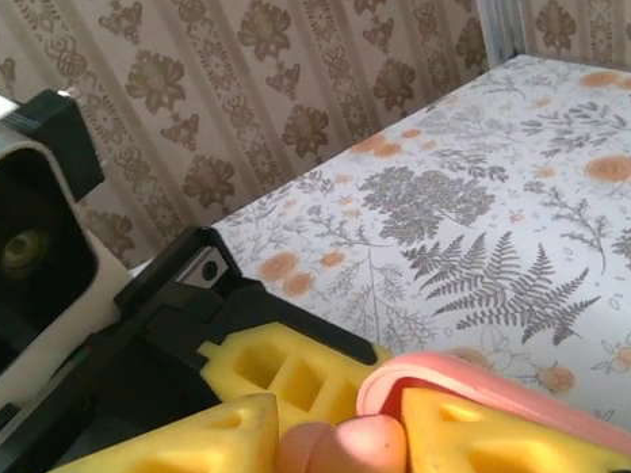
(1) whats the distance to the coral-pink earbud @ (355,457) from the gripper fingers
[cm]
Solution: 1.3 centimeters
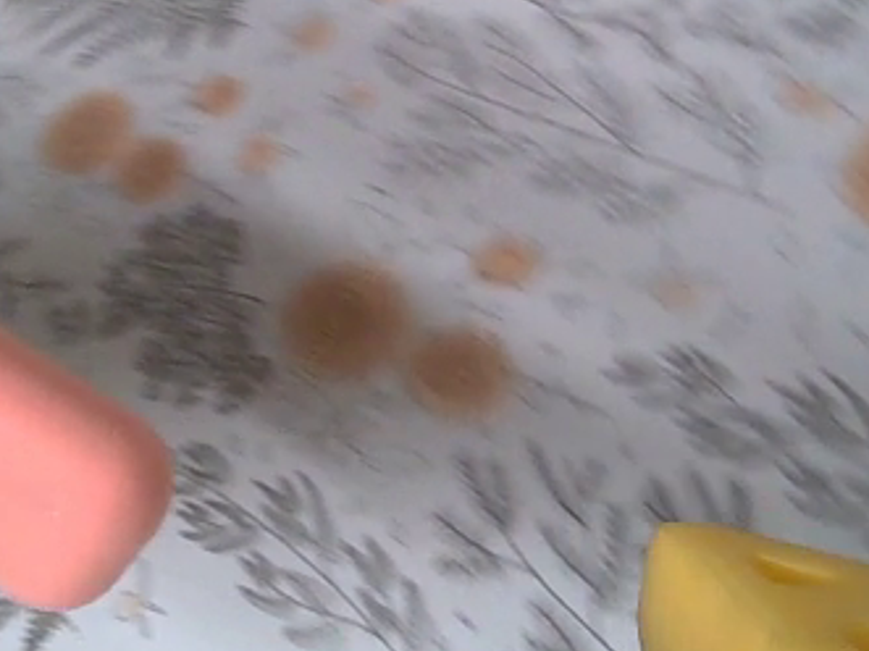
(2) whats the distance to the case @ (24,450) from the gripper fingers
Options: 66.4 centimeters | 18.0 centimeters | 34.6 centimeters | 9.4 centimeters
Solution: 9.4 centimeters
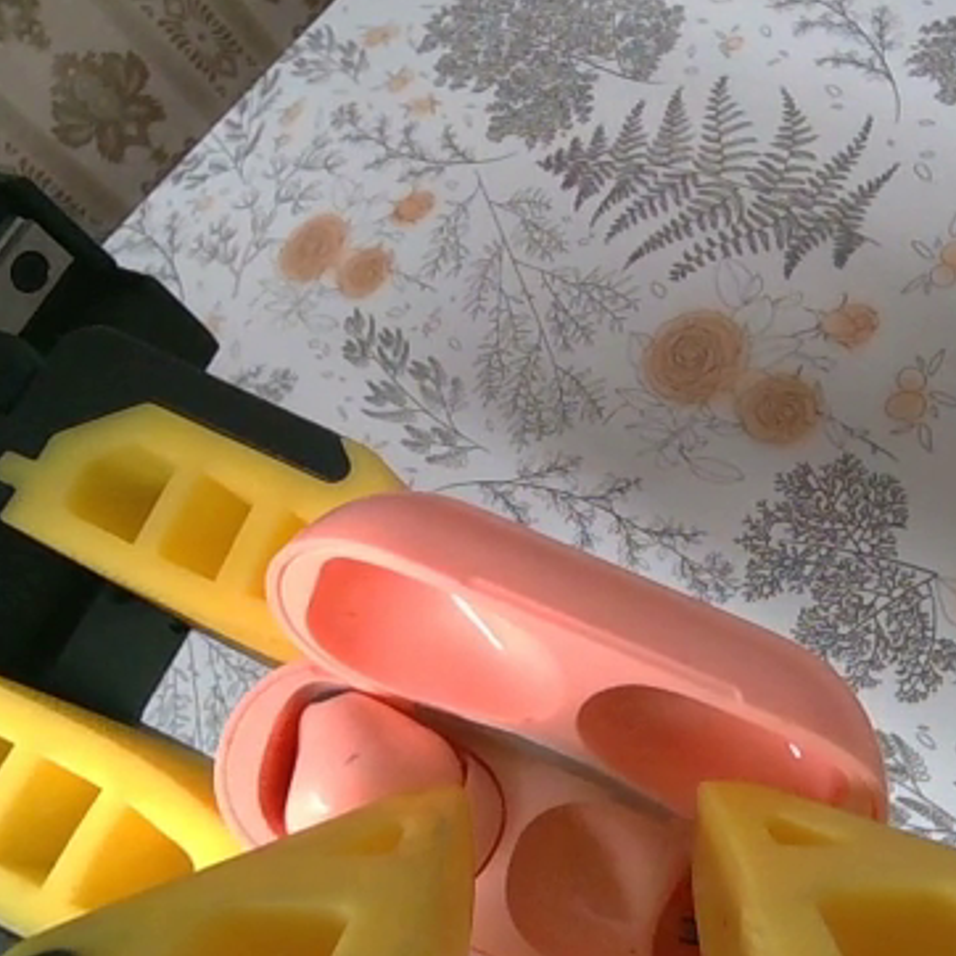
(3) whats the distance to the open case @ (524,650) from the gripper fingers
Options: 3.5 centimeters | 1.7 centimeters
Solution: 1.7 centimeters
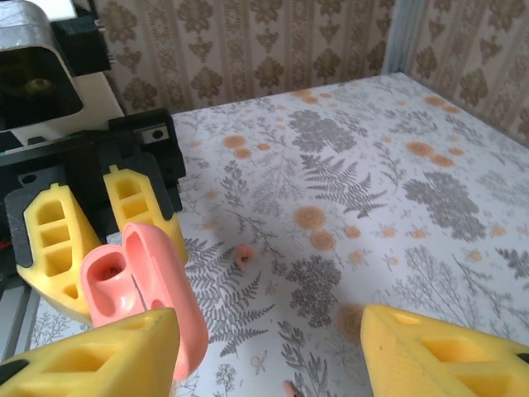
(4) whats the distance to the case @ (136,289) from the gripper fingers
Options: 11.6 centimeters | 41.4 centimeters | 6.1 centimeters | 21.9 centimeters
Solution: 6.1 centimeters
